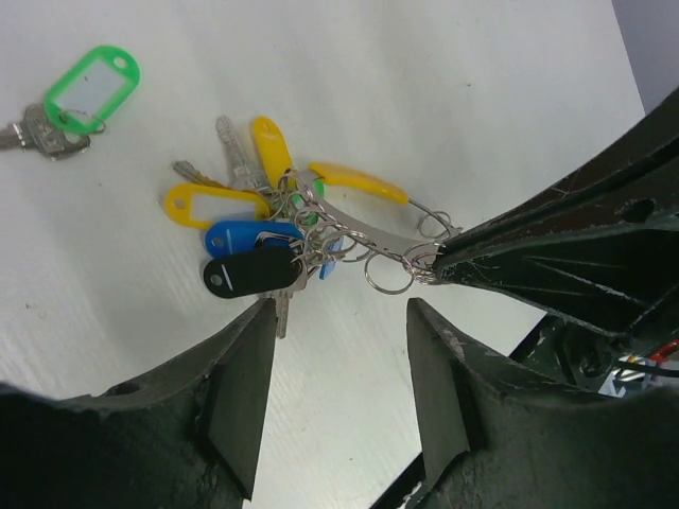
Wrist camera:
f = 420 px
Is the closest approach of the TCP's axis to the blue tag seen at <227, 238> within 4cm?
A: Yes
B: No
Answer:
B
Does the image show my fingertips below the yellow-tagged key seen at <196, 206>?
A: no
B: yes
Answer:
B
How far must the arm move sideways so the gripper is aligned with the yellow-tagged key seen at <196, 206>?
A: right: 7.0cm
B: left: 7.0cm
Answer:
B
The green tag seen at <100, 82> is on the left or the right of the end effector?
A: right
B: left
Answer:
B
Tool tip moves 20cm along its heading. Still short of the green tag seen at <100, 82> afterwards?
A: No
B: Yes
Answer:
A
